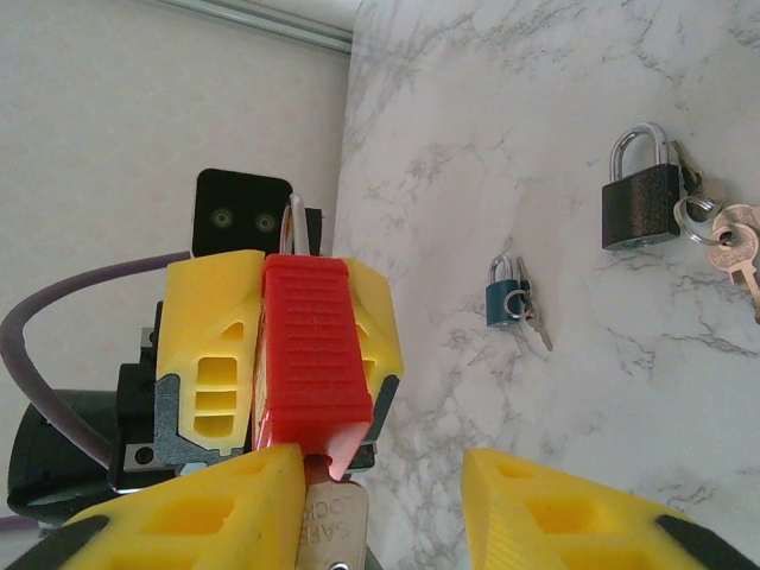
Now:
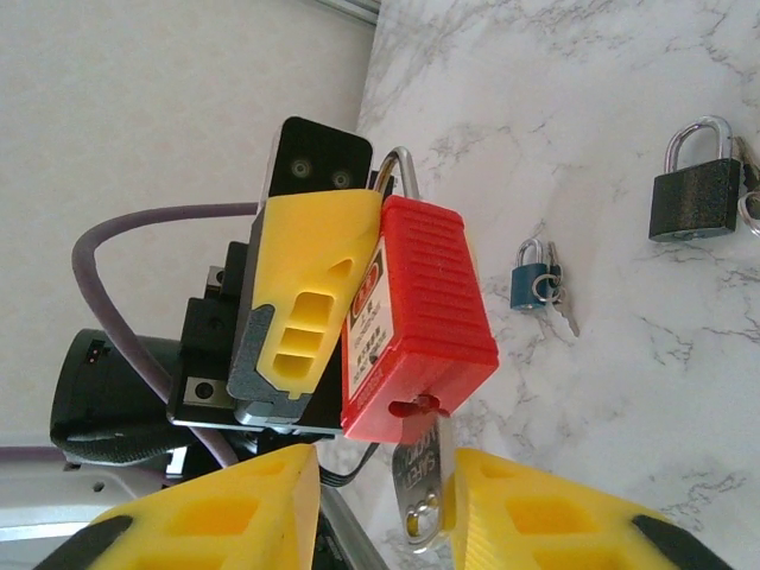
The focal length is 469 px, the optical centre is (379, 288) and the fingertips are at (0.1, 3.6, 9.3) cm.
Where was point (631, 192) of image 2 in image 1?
[585, 203]
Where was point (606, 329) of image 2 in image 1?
[576, 342]
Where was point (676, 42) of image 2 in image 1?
[611, 51]
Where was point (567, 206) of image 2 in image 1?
[530, 219]
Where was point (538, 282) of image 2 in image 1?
[509, 298]
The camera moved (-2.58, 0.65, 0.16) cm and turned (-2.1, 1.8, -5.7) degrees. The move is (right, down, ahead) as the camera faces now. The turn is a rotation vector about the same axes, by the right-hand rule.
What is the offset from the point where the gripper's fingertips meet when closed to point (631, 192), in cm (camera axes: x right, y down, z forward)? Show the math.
In image 1: (585, 203)
Lens distortion: small
With the camera's turn undone = (585, 203) rotated by (2.1, -1.8, 5.7) degrees = (577, 206)
Parallax in x = 577 − 631 = -54 px
Pixels from centre = 577 − 379 = 198 px
Depth = (focal length × move right − pixels from centre × move ahead) / parallax = (469 × (-2.58) − 198 × 0.16) / (-54) = (-1210.02 − 31.68) / (-54) = -1241.7 / (-54) = 23.0 cm
Right of the camera ≈ 12.5 cm
Down from the camera ≈ -4.8 cm
From the fingertips = (right, down, depth) − fingertips = (12.5, -4.8, 23.0) − (0.1, 3.6, 9.3) = (12.4, -8.4, 13.7) cm
Between the fingers? no
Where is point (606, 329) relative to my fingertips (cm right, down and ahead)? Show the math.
In image 1: (576, 342)
Lens distortion: small
With the camera's turn undone = (576, 342) rotated by (2.1, -1.8, 5.7) degrees = (553, 342)
Parallax in x = 553 − 606 = -53 px
Pixels from centre = 553 − 379 = 174 px
Depth = (focal length × move right − pixels from centre × move ahead) / parallax = (469 × (-2.58) − 174 × 0.16) / (-53) = (-1210.02 − 27.84) / (-53) = -1237.86 / (-53) = 23.4 cm
Right of the camera = (x − centre x) × depth / focal length = (606 − 379) × 23.4 / 469 = 11.3 cm
Down from the camera = (y − centre y) × depth / focal length = (329 − 288) × 23.4 / 469 = 2.0 cm
From the fingertips = (right, down, depth) − fingertips = (11.3, 2.0, 23.4) − (0.1, 3.6, 9.3) = (11.2, -1.6, 14.1) cm
Between the fingers? no
